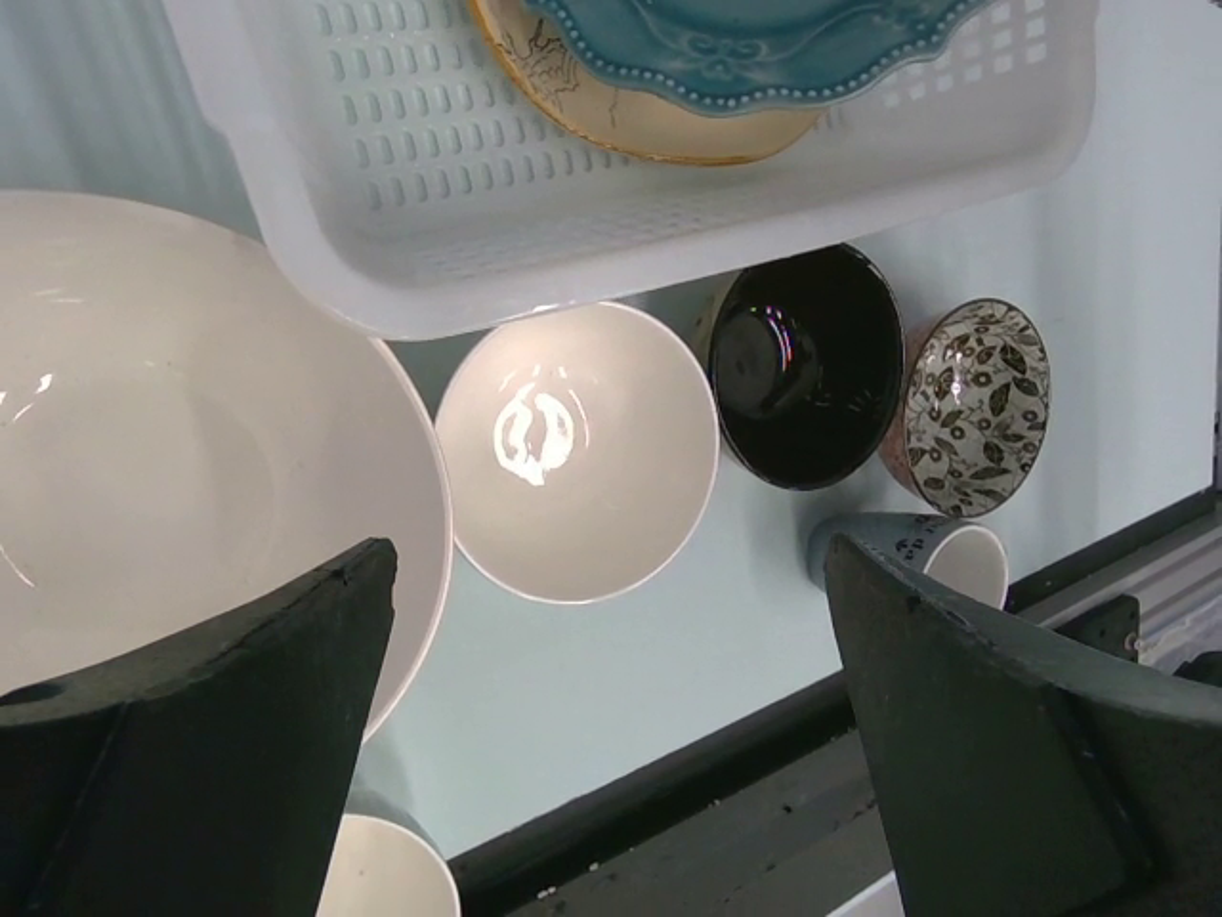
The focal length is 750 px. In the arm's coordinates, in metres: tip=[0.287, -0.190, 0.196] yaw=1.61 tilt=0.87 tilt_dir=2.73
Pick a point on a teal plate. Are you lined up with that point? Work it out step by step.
Teal plate: pixel (711, 56)
Going straight down, the gripper lands at: (411, 458)
Error right in the picture ≈ 0.090 m
Error up in the picture ≈ 0.145 m
Picture right, in the arm's axes = (cos(yaw), sin(yaw)) = (cos(1.61), sin(1.61)) = (-0.039, 0.999)
Picture up, in the arm's axes = (-sin(yaw), cos(yaw)) = (-0.999, -0.039)
Move = error right * picture right + error up * picture up = 0.090 * (-0.039, 0.999) + 0.145 * (-0.999, -0.039) = (-0.148, 0.084) m
New position = tip + move = (0.287, -0.190) + (-0.148, 0.084) = (0.139, -0.106) m
Distance to move = sqrt((-0.148)^2 + 0.084^2) = 0.170 m
Lined up (within 0.02 m)? 0.170 >= 0.02, so no
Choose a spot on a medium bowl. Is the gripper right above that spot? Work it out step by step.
Medium bowl: pixel (965, 438)
Going straight down, the gripper lands at: (411, 458)
Error right in the picture ≈ 0.322 m
Error up in the picture ≈ -0.005 m, after correcting for the viewing angle (in raw pixels, the point is above the landing spot)
Picture right, in the arm's axes = (cos(yaw), sin(yaw)) = (cos(1.61), sin(1.61)) = (-0.039, 0.999)
Picture up, in the arm's axes = (-sin(yaw), cos(yaw)) = (-0.999, -0.039)
Move = error right * picture right + error up * picture up = 0.322 * (-0.039, 0.999) + (-0.005) * (-0.999, -0.039) = (-0.008, 0.322) m
New position = tip + move = (0.287, -0.190) + (-0.008, 0.322) = (0.279, 0.132) m
Distance to move = sqrt((-0.008)^2 + 0.322^2) = 0.322 m
Lined up (within 0.02 m)? 0.322 >= 0.02, so no
